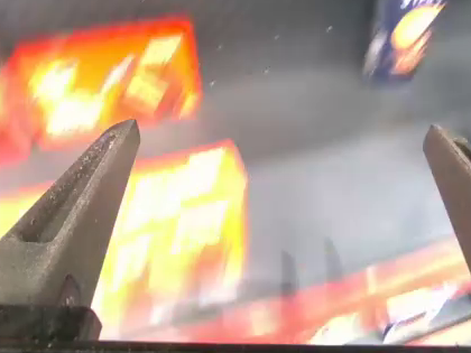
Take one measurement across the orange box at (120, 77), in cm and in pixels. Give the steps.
True size: about 17.2 cm
Edge pixels: (29, 96), (197, 63)
Apparent size = sqrt((197 - 29)^2 + (96 - 63)^2) = 171 px
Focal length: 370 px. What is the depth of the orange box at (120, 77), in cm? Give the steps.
Distance from the camera = focal length * true size / apparent size = 370 * 17.2 / 171 = 37.2 cm
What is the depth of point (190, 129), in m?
0.41
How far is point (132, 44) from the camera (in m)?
0.37
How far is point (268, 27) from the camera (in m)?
0.45
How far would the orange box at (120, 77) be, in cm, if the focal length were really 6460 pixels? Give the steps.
Distance from the camera = focal length * true size / apparent size = 6460 * 17.2 / 171 = 649.8 cm
